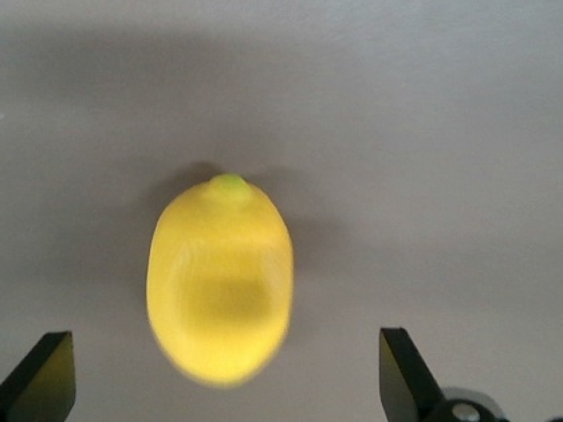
**Question:** Tell the distance of the fingers tips to the lemon.
**Answer:** 4 cm

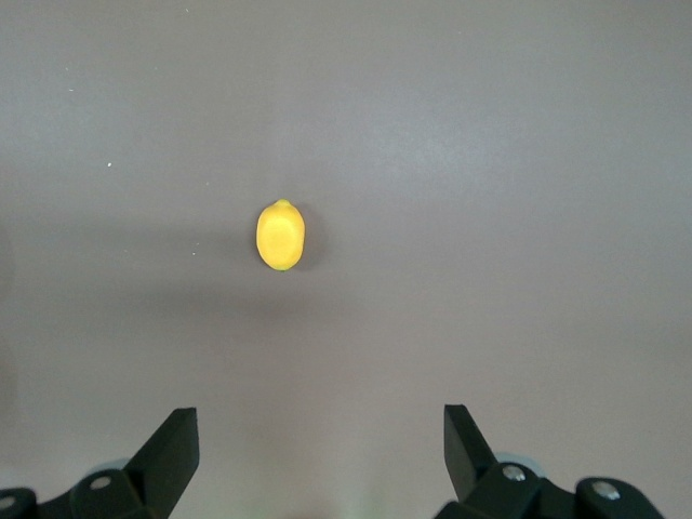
**Question:** Tell the distance of the fingers tips to the lemon.
(A) 26 cm
(B) 37 cm
**Answer:** (B) 37 cm

